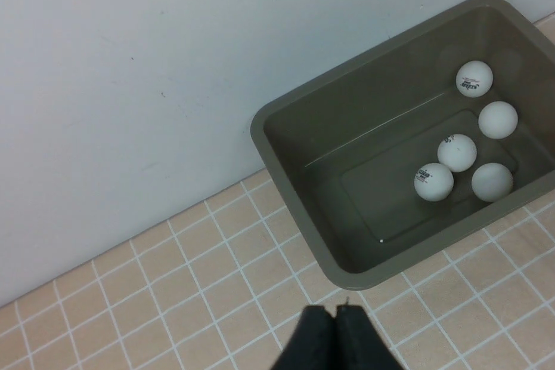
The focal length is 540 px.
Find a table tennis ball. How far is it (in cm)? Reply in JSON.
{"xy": [455, 152], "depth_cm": 55.5}
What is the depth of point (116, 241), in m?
0.628
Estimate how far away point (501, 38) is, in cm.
57.9
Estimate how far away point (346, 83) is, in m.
0.567
